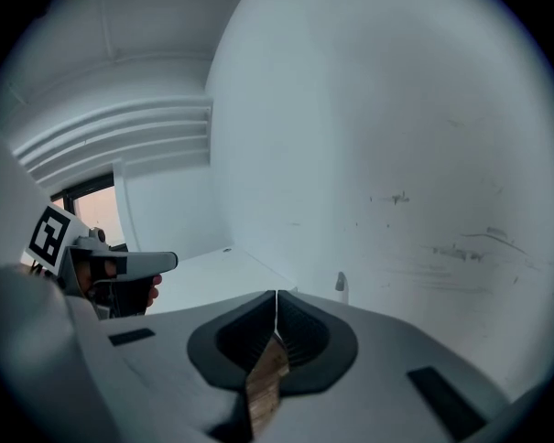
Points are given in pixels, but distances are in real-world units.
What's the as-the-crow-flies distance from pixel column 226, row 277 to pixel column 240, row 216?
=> Looks like 15.1 inches.
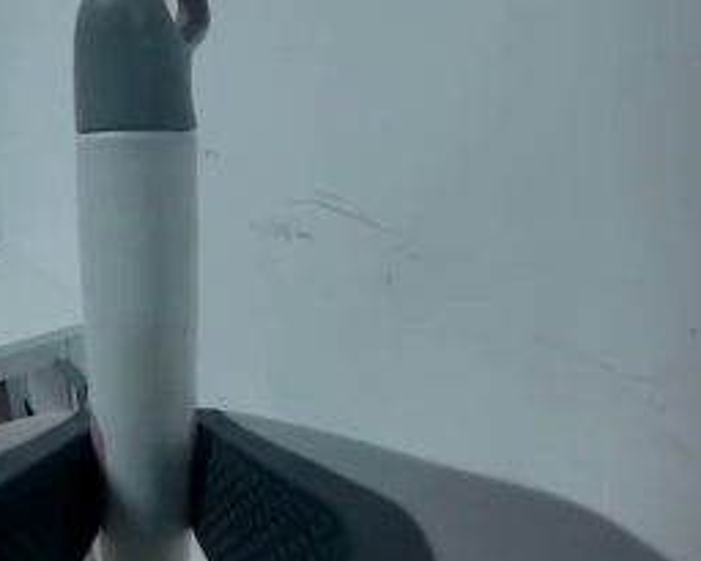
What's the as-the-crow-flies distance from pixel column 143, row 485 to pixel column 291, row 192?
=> Looks like 14.2 inches.
